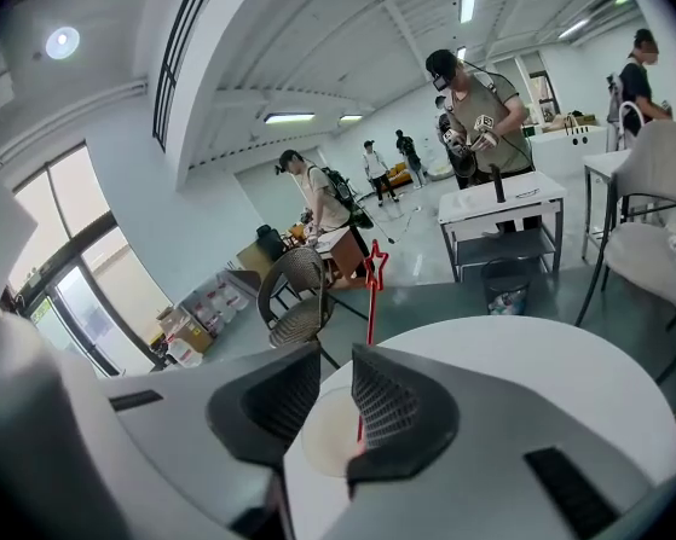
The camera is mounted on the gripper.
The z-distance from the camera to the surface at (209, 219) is 307.2 centimeters.
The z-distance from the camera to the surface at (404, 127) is 416.2 centimeters.
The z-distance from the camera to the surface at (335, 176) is 179.3 centimeters.
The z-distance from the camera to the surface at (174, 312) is 222.1 centimeters.
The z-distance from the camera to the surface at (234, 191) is 344.1 centimeters.
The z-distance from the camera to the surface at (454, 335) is 24.6 centimeters.
